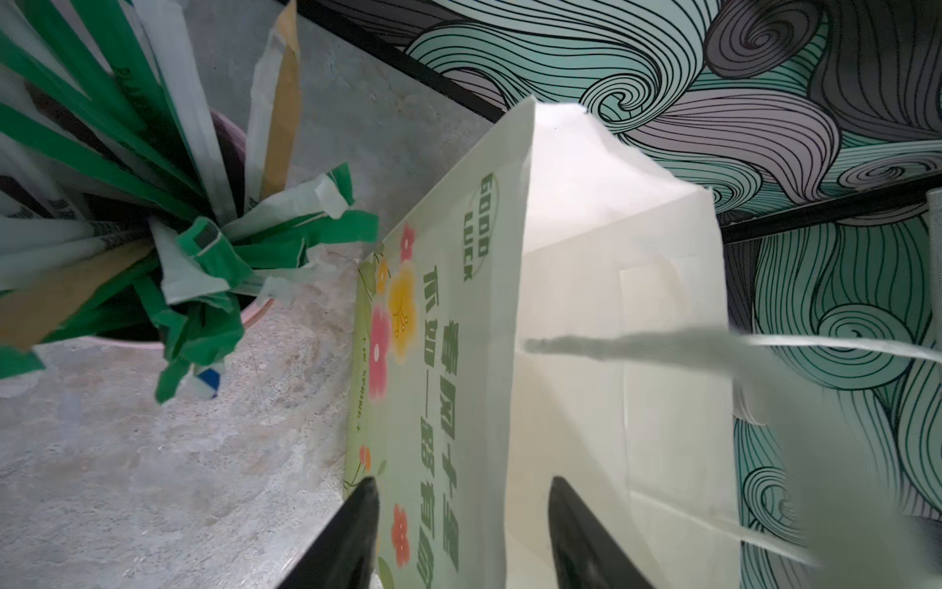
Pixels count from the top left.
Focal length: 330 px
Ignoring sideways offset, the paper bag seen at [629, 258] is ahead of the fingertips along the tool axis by 11.0 cm.
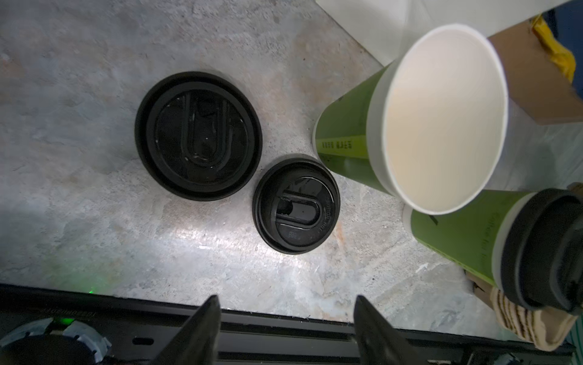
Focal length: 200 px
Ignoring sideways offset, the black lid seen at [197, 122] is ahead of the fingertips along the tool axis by 8.7 cm.
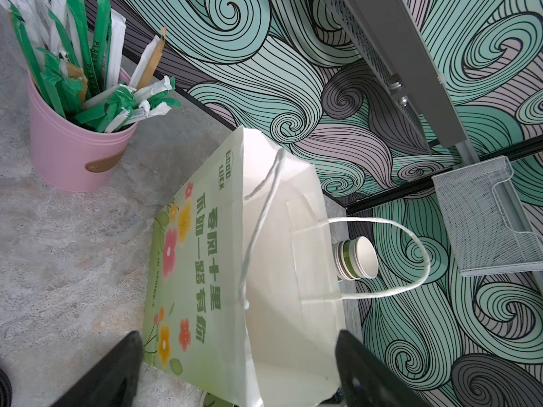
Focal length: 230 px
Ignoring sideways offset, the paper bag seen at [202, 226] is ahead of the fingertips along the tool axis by 13.9 cm.
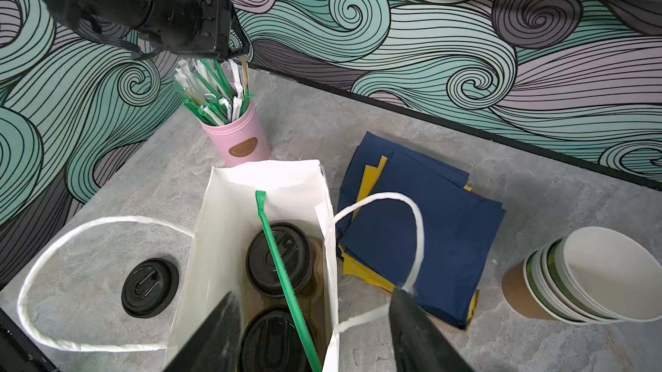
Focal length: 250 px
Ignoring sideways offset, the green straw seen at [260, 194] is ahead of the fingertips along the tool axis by 18.1 cm.
